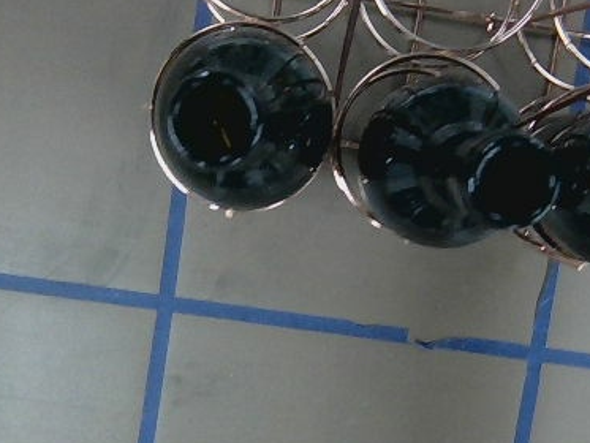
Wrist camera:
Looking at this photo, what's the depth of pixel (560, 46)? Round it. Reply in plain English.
About 45 cm from the camera.
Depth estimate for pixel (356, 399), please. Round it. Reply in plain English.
Looks like 47 cm.
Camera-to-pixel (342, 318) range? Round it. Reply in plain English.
46 cm or so.
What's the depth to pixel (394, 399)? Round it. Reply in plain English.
Around 47 cm.
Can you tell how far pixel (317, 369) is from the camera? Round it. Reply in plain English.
Depth: 47 cm.
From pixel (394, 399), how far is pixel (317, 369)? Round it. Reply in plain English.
Straight line: 5 cm.
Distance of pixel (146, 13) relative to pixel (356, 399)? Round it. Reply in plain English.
That's roughly 27 cm.
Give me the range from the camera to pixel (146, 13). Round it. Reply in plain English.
Around 45 cm.
